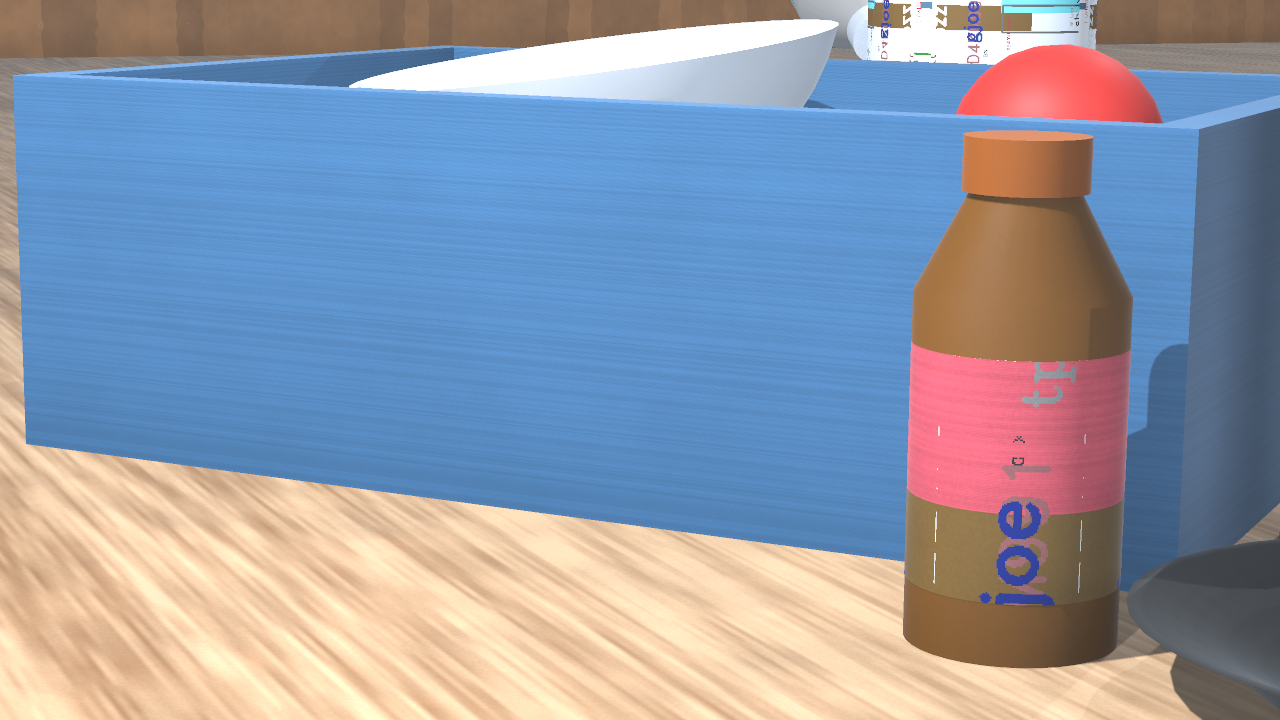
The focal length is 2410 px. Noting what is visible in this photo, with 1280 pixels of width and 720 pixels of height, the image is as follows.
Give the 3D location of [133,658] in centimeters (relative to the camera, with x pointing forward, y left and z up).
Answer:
(55.7, 11.7, -6.9)

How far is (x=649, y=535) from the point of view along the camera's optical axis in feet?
2.21

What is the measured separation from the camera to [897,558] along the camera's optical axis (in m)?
0.65

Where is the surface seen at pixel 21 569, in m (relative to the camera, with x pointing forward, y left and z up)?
(0.633, 0.163, -0.055)

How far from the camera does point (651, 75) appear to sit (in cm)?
73.9

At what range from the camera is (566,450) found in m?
0.69

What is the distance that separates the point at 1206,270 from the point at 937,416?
10.3cm

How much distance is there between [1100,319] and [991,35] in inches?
14.38

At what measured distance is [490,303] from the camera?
0.70 meters

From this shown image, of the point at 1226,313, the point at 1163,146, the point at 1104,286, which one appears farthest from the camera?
the point at 1226,313

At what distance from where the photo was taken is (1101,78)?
29.26 inches

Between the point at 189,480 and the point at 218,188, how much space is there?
3.54 inches

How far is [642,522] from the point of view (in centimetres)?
68.5

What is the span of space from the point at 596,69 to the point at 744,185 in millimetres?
250

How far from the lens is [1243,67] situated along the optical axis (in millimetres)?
3166

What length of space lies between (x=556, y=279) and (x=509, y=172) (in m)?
0.03

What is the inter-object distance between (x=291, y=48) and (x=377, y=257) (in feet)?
8.53

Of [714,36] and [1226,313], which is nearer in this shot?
[1226,313]

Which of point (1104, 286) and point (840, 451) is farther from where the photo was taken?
point (840, 451)

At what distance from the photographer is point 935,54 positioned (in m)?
0.90

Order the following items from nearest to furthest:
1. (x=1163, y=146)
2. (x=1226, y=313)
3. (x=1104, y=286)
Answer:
1. (x=1104, y=286)
2. (x=1163, y=146)
3. (x=1226, y=313)

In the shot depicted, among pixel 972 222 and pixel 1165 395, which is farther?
pixel 1165 395

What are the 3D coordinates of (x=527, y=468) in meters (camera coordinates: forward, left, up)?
(0.700, 0.033, -0.032)
